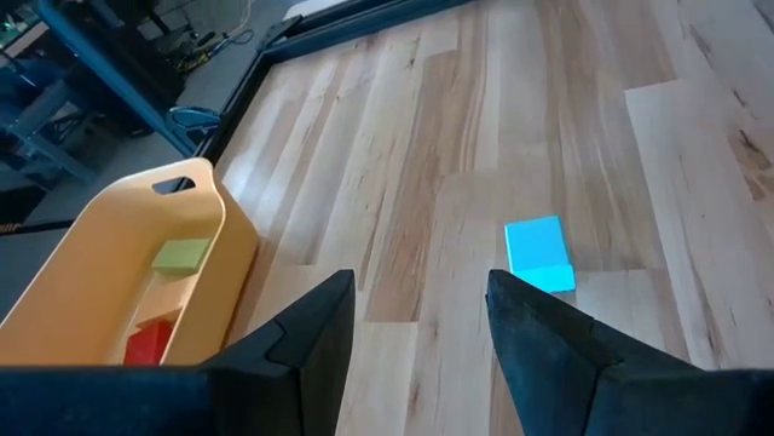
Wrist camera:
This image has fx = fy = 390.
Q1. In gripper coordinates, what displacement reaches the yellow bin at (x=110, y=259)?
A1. 25.3 cm left, 9.1 cm down and 20.8 cm forward

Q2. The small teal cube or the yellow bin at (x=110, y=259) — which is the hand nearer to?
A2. small teal cube

